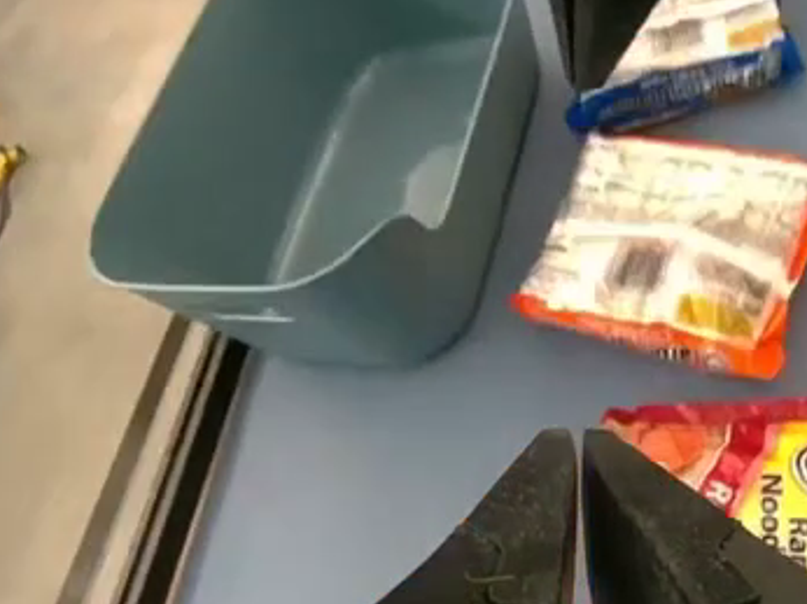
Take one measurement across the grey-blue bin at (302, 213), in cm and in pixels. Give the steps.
True size: about 20.6 cm
Edges: (173, 69), (511, 166)
Size in the image = sqrt((511 - 173)^2 + (166 - 69)^2) = 352 px
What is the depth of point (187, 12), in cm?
246.4
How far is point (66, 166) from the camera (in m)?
2.324
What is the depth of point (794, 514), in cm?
28.1
